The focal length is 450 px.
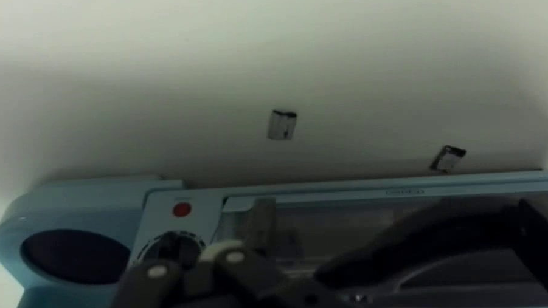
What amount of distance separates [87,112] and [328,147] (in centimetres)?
17.1

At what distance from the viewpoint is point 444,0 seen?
254 mm

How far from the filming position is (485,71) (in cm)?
28.4

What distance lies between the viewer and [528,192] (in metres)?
0.30

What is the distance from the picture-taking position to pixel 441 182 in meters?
0.31

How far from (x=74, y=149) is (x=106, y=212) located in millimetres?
55

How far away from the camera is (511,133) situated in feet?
1.04

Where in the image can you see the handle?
[433, 238]

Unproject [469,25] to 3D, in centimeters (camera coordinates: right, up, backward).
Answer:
(11.9, 7.8, -26.3)

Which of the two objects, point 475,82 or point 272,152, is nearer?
point 475,82

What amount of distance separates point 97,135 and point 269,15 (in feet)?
0.52

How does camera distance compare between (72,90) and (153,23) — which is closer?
(153,23)

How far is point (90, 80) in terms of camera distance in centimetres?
30.2

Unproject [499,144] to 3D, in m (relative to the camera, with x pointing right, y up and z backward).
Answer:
(0.170, 0.007, -0.325)

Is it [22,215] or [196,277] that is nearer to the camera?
[196,277]

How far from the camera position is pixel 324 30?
27.1cm

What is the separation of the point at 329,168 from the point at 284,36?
117 mm

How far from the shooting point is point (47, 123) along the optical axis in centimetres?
32.8
